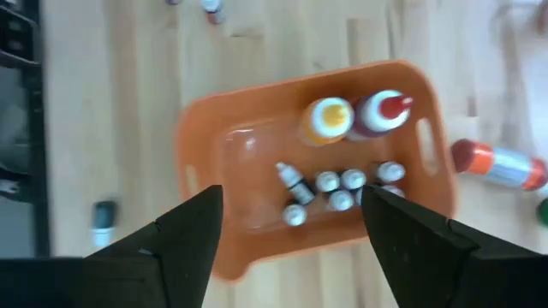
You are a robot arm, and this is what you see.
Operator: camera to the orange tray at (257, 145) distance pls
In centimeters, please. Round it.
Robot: 29 centimeters
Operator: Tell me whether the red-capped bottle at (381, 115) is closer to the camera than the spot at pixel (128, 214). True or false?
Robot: true
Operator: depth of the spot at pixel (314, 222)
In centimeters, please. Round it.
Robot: 28 centimeters
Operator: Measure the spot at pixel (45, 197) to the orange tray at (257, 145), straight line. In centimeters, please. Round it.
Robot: 22 centimeters
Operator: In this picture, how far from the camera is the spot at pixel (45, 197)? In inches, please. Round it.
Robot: 11 inches
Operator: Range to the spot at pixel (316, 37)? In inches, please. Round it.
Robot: 11 inches
